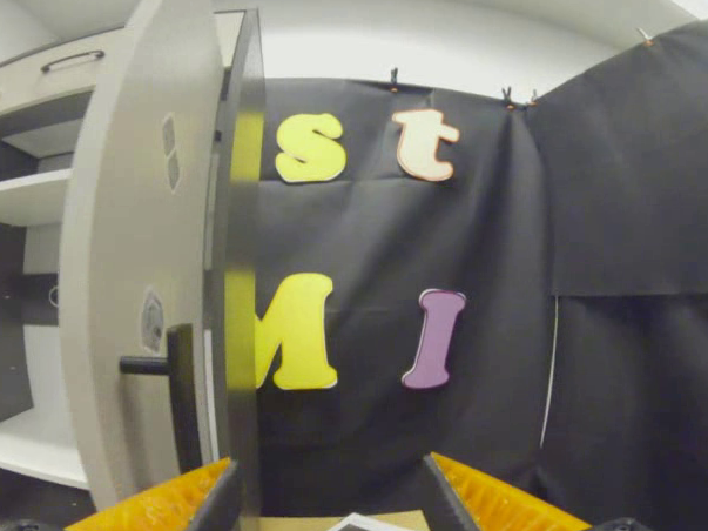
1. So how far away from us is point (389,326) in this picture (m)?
0.896 metres
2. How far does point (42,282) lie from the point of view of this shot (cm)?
54.8 centimetres
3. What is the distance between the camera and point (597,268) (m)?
0.774 metres
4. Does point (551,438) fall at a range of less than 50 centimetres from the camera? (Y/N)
N
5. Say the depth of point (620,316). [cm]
69.7 centimetres
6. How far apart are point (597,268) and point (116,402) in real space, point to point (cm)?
95.2 centimetres
